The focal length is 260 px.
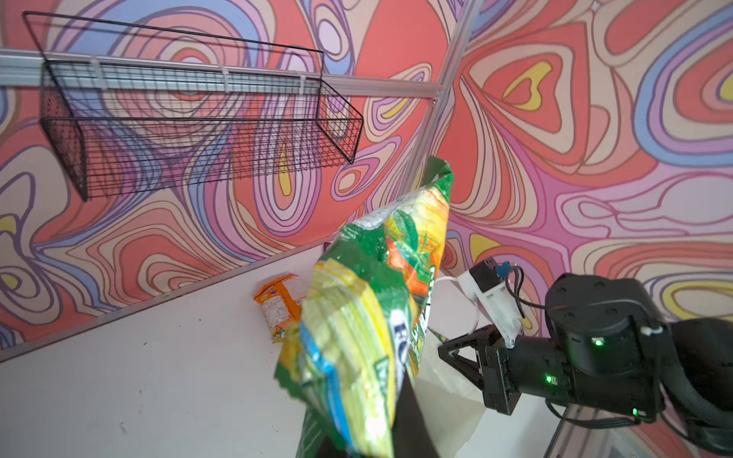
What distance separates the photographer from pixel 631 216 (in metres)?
0.51

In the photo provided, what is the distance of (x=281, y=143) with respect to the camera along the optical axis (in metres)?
0.59

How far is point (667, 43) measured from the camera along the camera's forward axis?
0.43m

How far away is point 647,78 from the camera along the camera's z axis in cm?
45.4

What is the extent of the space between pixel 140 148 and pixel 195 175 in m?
0.09

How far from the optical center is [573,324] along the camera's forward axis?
20.8cm

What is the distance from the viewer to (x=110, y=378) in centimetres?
46.7

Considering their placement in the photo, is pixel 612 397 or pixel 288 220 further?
pixel 288 220

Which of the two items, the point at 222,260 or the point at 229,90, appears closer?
the point at 229,90

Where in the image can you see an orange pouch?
[280, 308]

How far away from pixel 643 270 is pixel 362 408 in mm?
722

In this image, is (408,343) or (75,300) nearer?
(408,343)

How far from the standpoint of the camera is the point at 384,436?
0.06 meters

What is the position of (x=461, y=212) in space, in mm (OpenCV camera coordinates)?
(296, -40, 822)

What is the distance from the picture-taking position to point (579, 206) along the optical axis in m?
0.58

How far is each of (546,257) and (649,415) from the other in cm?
49.8

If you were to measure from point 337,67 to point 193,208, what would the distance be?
423 mm

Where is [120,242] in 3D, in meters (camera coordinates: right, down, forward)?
(-0.485, 0.031, 0.499)
